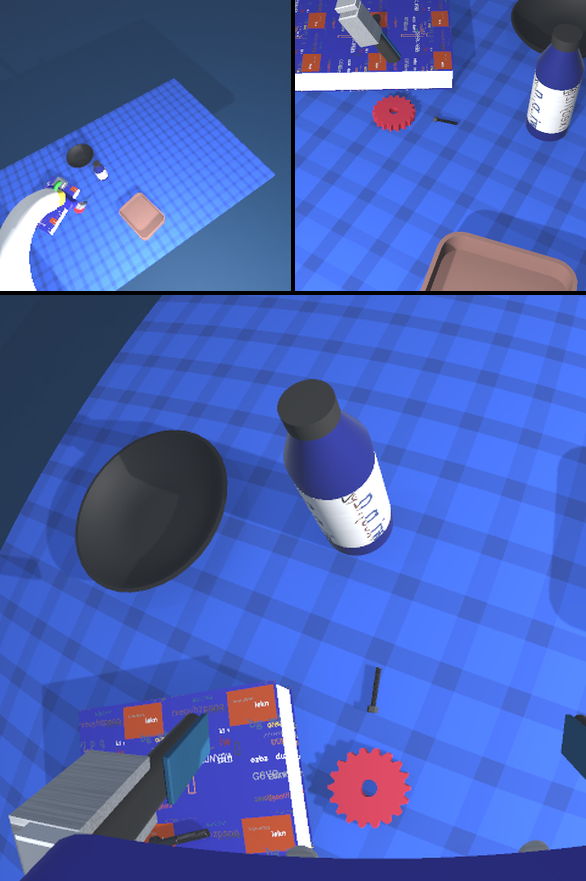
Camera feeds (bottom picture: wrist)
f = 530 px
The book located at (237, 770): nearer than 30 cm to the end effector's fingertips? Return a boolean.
True
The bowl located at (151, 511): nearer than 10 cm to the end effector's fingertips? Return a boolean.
False
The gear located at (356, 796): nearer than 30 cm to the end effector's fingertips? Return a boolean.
True
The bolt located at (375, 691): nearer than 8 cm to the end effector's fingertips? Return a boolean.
False
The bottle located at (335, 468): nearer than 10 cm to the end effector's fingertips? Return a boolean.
False
